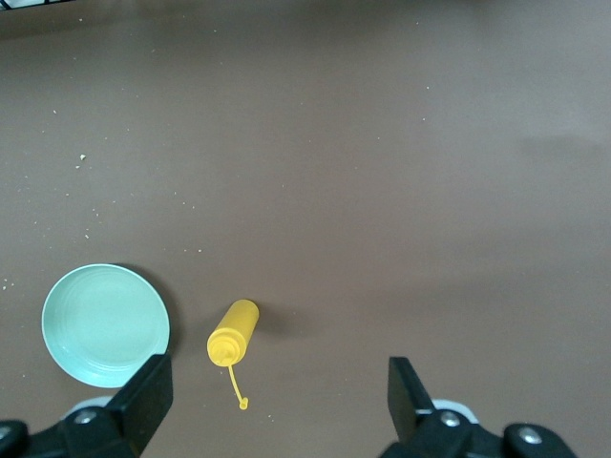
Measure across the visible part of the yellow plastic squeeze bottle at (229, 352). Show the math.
Physical size ≈ 4.5 cm
Opposite edges: (207, 350), (245, 354)
Size in the image = √((245 - 207)² + (354 - 350)²) = 38 px
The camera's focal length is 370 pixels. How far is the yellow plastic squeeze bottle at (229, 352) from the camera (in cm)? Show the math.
Depth = focal length × physical size / size in the image = 370 × 4.5 / 38 = 43.8 cm
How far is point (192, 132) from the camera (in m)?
0.557
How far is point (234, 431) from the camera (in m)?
0.609
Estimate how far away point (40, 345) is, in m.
0.598
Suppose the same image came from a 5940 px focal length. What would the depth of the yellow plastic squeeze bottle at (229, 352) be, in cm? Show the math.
Depth = focal length × physical size / size in the image = 5940 × 4.5 / 38 = 703.4 cm
